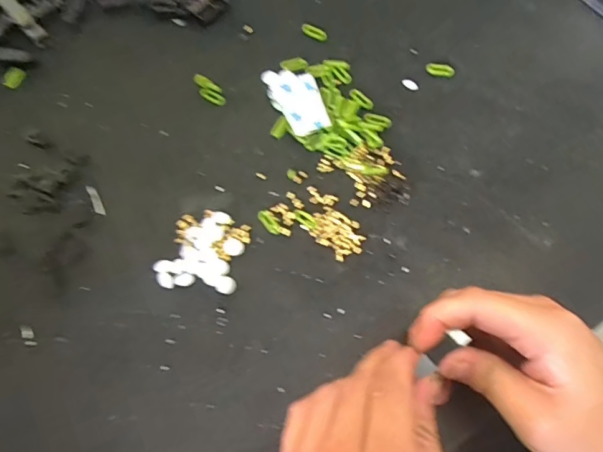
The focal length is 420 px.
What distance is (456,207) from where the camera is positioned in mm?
316

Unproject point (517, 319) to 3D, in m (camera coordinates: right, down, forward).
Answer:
(0.115, 0.050, 0.225)

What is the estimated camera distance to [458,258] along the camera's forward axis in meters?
0.306

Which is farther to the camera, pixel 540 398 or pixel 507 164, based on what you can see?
pixel 507 164

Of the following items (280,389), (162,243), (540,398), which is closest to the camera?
(540,398)

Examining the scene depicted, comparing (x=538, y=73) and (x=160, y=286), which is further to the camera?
(x=538, y=73)

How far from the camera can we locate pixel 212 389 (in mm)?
288

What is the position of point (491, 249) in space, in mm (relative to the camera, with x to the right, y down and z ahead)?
(138, 17, 307)

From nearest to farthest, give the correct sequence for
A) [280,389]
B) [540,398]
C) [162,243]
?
[540,398] < [280,389] < [162,243]

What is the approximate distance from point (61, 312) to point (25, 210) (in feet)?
0.282

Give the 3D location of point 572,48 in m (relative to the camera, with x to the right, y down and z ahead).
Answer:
(0.225, -0.148, 0.350)

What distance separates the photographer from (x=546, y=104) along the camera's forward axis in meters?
0.338

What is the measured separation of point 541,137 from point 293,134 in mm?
193

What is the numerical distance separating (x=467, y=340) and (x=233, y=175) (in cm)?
20.4

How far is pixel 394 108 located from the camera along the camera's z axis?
34.1 centimetres

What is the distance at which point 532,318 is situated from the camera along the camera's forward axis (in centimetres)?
22.3

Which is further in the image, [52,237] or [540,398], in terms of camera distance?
[52,237]

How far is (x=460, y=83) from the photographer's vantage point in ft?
1.125

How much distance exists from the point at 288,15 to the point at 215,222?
198 millimetres

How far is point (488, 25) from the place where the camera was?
1.197 feet

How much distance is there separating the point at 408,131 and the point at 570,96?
134 mm

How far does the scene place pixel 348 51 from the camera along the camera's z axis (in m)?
0.356

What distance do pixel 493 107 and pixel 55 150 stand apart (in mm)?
356
